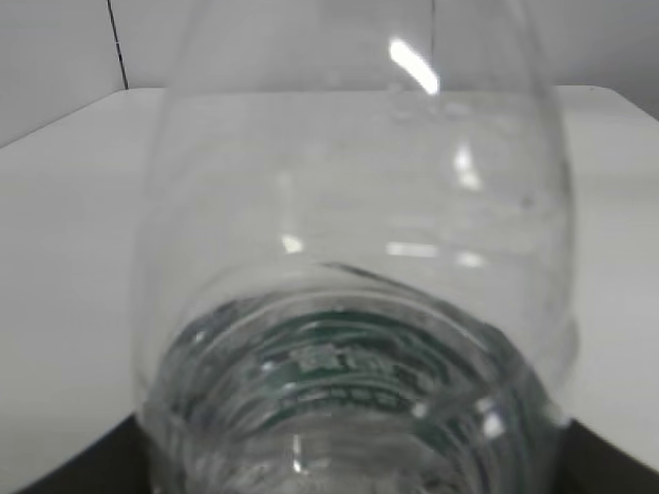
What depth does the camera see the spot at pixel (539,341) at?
0.23 m from the camera.
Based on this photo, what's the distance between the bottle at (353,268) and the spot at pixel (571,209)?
I get 0.15 m.
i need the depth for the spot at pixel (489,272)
It's 0.28 m away.
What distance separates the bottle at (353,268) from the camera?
Close to 0.28 m.
